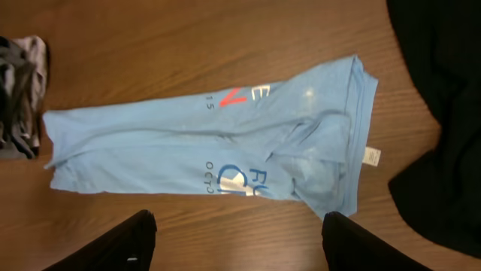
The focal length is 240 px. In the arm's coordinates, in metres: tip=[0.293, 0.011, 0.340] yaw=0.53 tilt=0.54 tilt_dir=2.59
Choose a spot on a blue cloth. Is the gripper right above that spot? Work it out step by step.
Blue cloth: pixel (266, 140)
Where the gripper would land: (292, 162)
Gap right in the image ≈ -0.046 m
Gap up in the image ≈ 0.038 m
Image right, in the arm's axes = (cos(yaw), sin(yaw)) = (cos(0.53), sin(0.53)) = (0.863, 0.506)
Image up, in the arm's axes = (-sin(yaw), cos(yaw)) = (-0.506, 0.863)
Move = gap right × image right + gap up × image up = -0.046 × (0.863, 0.506) + 0.038 × (-0.506, 0.863) = (-0.059, 0.010) m
Goal = tip + move = (0.293, 0.011) + (-0.059, 0.010) = (0.234, 0.021) m
Distance to move = √((-0.059)² + 0.010²) = 0.060 m
Lined up (within 0.02 m)? 0.060 ≥ 0.02, so no
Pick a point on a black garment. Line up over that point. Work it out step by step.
Black garment: pixel (434, 188)
Where the gripper would land: (292, 162)
Gap right in the image ≈ 0.204 m
Gap up in the image ≈ -0.030 m
Image right, in the arm's axes = (cos(yaw), sin(yaw)) = (cos(0.53), sin(0.53)) = (0.863, 0.506)
Image up, in the arm's axes = (-sin(yaw), cos(yaw)) = (-0.506, 0.863)
Move = gap right × image right + gap up × image up = 0.204 × (0.863, 0.506) + (-0.030) × (-0.506, 0.863) = (0.191, 0.077) m
Goal = tip + move = (0.293, 0.011) + (0.191, 0.077) = (0.484, 0.088) m
Distance to move = √(0.191² + 0.077²) = 0.206 m
Lined up before the move (within 0.02 m)? 0.206 ≥ 0.02, so no
